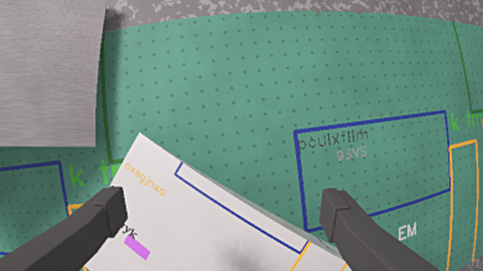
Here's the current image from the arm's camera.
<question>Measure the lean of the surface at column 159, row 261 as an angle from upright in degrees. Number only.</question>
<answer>74</answer>
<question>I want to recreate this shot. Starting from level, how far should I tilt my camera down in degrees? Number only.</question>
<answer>85</answer>
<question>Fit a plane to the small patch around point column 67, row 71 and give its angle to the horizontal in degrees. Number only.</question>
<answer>31</answer>
